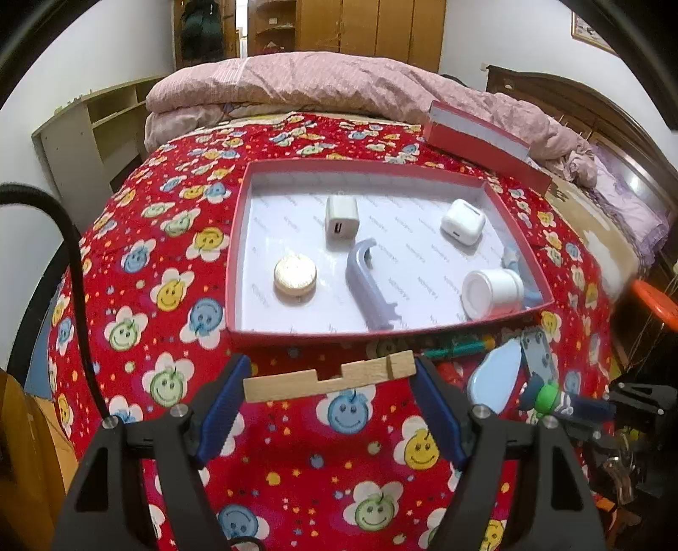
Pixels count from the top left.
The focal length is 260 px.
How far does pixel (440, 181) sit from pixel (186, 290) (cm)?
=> 27.9 cm
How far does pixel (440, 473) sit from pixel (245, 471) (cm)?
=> 12.5 cm
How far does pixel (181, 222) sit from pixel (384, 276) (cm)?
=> 18.9 cm
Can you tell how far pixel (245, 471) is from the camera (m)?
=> 0.124 m
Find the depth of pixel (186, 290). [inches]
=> 7.1 in
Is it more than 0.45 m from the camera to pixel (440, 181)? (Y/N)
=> N
